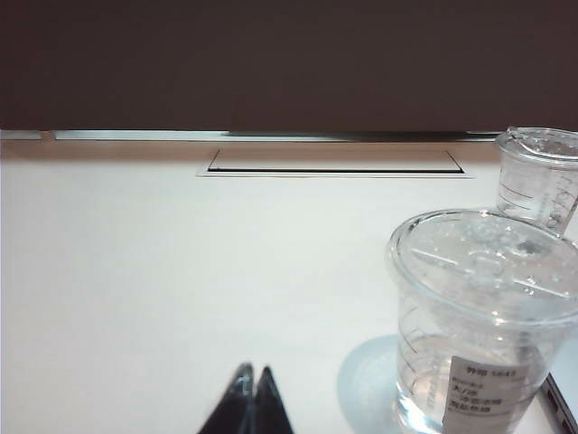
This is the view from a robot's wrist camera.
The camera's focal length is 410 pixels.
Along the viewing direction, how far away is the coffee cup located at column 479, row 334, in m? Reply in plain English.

The coffee cup located at column 479, row 334 appears at a camera distance of 0.171 meters.

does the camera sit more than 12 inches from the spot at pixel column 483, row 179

Yes

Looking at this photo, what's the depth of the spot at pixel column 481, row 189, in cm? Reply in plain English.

The spot at pixel column 481, row 189 lies at roughly 55.3 centimeters from the camera.

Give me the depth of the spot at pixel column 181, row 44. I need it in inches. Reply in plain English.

Seen from the camera, the spot at pixel column 181, row 44 lies at a depth of 25.8 inches.

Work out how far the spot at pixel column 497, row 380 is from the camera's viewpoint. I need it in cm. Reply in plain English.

The spot at pixel column 497, row 380 is at a depth of 18.0 centimeters.

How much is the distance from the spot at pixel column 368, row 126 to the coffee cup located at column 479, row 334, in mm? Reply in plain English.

The distance of the spot at pixel column 368, row 126 from the coffee cup located at column 479, row 334 is about 579 millimeters.

